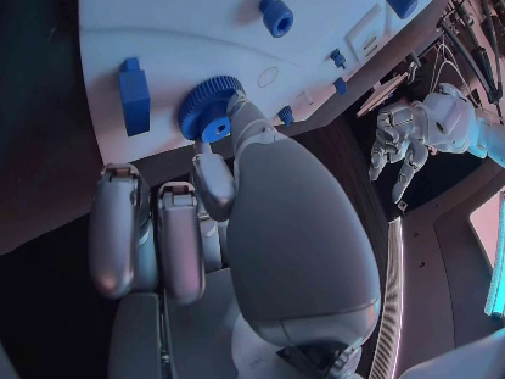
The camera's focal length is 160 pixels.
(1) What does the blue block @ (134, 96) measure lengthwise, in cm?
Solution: 3.1
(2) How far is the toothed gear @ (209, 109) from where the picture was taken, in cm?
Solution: 11.9
